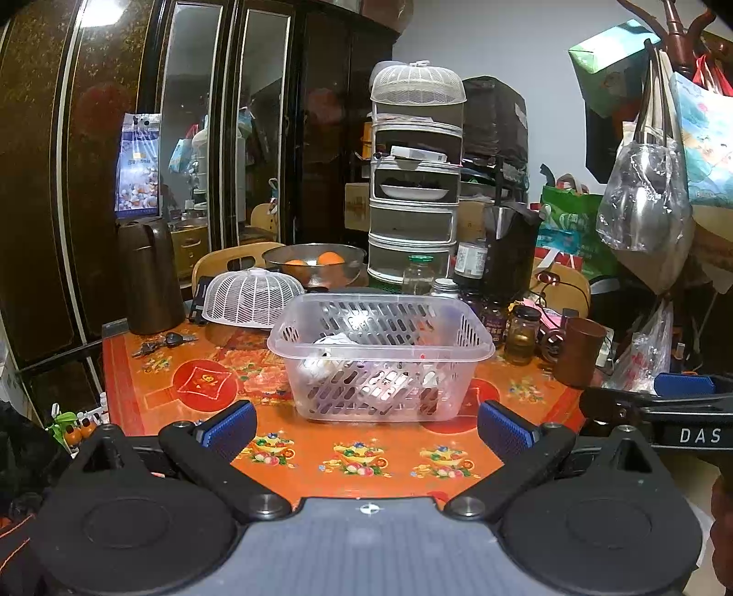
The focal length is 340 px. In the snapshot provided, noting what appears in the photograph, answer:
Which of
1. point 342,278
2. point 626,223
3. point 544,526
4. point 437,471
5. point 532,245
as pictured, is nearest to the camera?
point 544,526

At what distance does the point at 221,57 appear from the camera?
909 mm

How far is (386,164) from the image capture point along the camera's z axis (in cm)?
75.4

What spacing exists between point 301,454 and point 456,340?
29.5 cm

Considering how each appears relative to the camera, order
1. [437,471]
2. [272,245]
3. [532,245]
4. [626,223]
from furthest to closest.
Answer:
1. [272,245]
2. [532,245]
3. [626,223]
4. [437,471]

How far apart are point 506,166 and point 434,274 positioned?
0.680m

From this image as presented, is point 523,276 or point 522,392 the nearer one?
point 522,392

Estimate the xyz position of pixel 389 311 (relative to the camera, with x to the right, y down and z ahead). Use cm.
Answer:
(3.7, -2.1, 55.8)

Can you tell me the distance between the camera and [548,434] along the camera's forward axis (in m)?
0.087

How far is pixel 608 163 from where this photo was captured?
0.747 m

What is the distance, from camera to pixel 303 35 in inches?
41.80

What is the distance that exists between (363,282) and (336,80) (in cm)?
106.5

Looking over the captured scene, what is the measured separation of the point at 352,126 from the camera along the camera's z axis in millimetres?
1472

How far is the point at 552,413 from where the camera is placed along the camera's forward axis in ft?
1.567

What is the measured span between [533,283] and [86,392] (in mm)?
1718

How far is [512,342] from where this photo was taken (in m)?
0.613

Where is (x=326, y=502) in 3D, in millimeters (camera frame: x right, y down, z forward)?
(-8, 35, 61)

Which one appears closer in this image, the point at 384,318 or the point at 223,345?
the point at 384,318

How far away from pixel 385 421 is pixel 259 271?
41.3cm

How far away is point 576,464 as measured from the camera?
0.080 metres

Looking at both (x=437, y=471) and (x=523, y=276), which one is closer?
(x=437, y=471)

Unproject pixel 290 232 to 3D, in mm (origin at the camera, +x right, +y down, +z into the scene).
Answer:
(-334, -407, 1442)

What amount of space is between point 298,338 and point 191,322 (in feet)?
1.221
